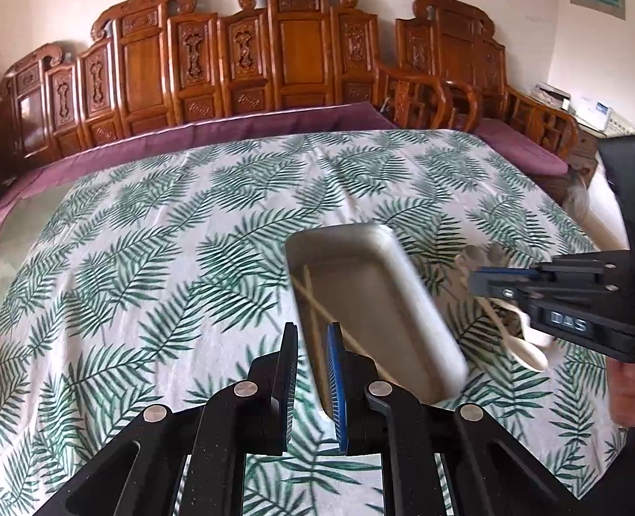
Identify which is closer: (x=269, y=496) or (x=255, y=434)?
(x=255, y=434)

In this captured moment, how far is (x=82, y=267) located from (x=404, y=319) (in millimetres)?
452

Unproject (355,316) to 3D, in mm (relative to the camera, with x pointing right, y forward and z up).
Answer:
(40, 307, -62)

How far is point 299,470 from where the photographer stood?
19.5 cm

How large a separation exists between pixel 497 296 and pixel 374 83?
129.4 centimetres

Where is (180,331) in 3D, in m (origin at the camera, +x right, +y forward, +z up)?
(-0.147, 0.287, -0.079)

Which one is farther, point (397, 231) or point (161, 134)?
point (161, 134)

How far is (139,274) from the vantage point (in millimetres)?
342

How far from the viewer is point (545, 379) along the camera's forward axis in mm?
239

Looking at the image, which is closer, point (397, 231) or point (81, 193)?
point (397, 231)

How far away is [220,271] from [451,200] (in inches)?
15.42

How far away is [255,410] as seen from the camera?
7.6cm

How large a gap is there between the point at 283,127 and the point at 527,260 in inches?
35.48

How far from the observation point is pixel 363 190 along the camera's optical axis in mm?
484

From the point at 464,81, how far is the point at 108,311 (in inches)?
67.00

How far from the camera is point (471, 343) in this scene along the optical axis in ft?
0.921

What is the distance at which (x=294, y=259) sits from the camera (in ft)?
1.075

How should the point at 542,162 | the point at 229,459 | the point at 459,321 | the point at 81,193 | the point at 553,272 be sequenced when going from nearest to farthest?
the point at 229,459
the point at 553,272
the point at 459,321
the point at 81,193
the point at 542,162

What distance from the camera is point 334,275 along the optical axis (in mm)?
345

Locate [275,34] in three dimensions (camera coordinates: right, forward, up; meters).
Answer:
(-0.175, 0.993, 0.955)

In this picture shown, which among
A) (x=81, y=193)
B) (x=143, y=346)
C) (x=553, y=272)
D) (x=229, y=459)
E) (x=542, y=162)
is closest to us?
(x=229, y=459)

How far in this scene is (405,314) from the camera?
0.308m

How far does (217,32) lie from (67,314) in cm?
122.9
